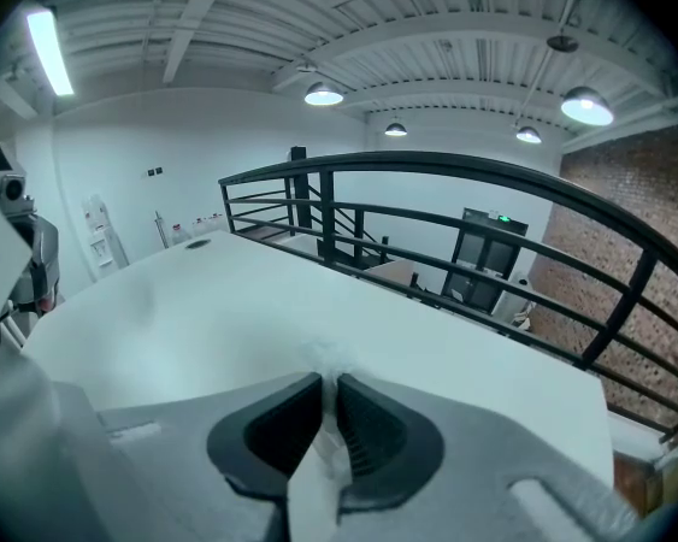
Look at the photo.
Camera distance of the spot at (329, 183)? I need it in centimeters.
89.7 cm
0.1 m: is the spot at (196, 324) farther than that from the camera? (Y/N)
Y
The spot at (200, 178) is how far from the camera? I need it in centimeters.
236.3 cm
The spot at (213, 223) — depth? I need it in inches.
103.5 in
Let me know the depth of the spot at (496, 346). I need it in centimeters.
14.1 cm
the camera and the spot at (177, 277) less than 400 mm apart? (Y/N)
Y
